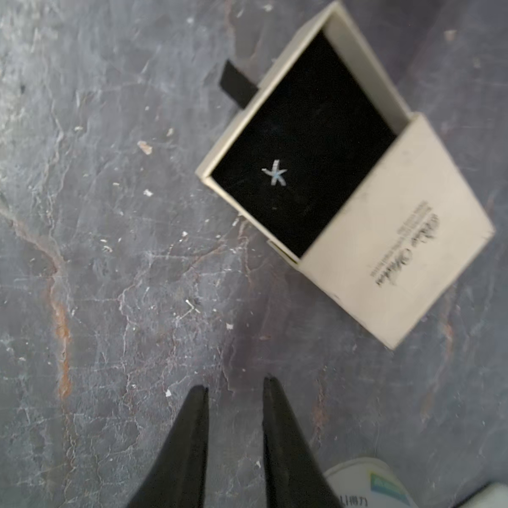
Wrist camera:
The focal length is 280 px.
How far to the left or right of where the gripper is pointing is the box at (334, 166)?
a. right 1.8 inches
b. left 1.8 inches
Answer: a. right 1.8 inches
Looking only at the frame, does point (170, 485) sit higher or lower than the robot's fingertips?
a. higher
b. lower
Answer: b. lower
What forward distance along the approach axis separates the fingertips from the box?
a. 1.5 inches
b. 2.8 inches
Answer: b. 2.8 inches
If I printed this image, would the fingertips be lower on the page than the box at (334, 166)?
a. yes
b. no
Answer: a. yes
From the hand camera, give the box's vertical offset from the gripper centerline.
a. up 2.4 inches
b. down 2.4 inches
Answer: a. up 2.4 inches
